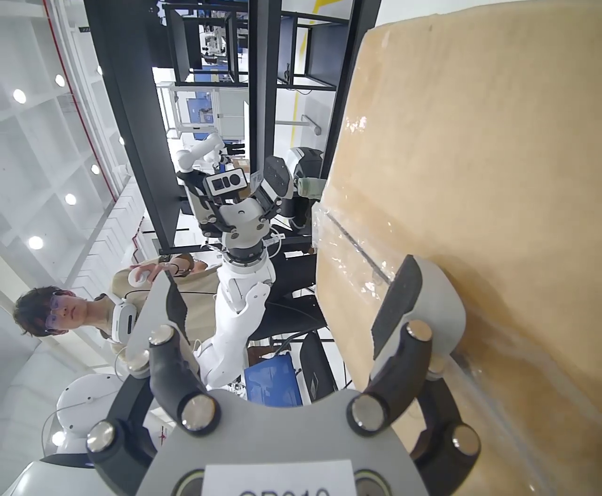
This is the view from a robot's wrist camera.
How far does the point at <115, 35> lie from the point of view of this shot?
41.2 cm.
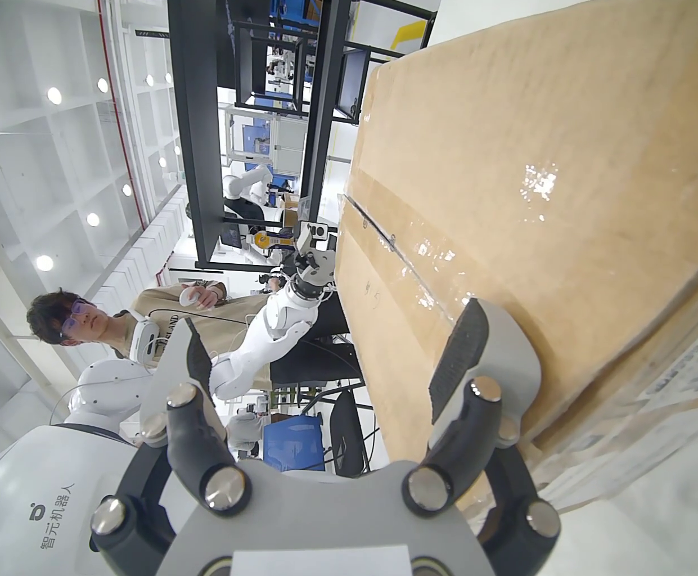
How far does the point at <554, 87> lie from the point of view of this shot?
8.2 cm.
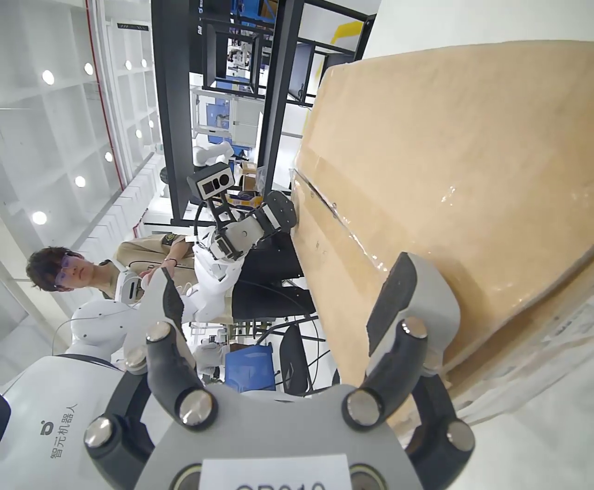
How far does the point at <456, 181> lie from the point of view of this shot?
8.7 cm.
